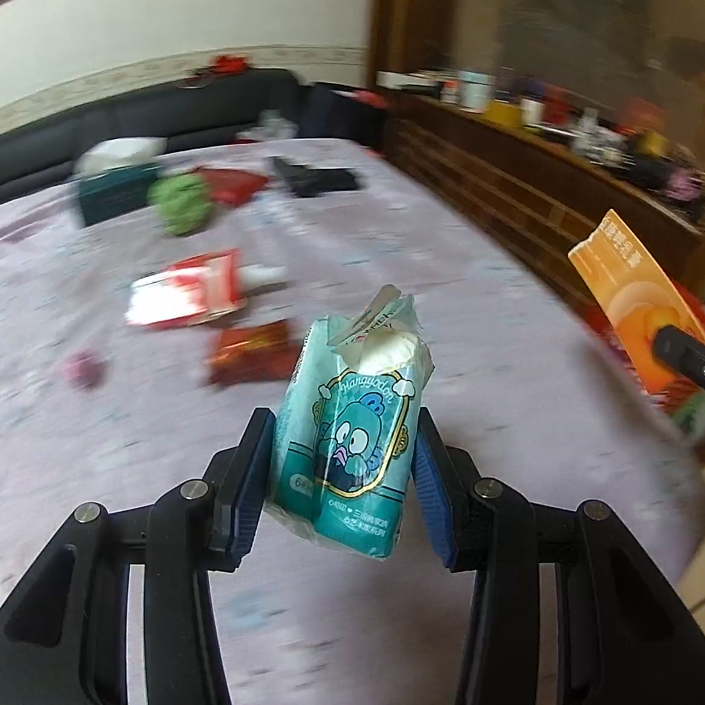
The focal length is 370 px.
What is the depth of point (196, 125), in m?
1.25
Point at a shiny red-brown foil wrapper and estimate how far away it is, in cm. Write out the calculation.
Pixel: (254, 354)
Opposite edges: (251, 327), (256, 381)
Apparent size = sqrt((256 - 251)**2 + (381 - 327)**2) = 54 px
Real size ~ 3.7 cm
Distance = focal length * real size / apparent size = 370 * 3.7 / 54 = 25.4 cm
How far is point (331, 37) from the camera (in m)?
1.41
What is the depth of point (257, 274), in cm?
31.6
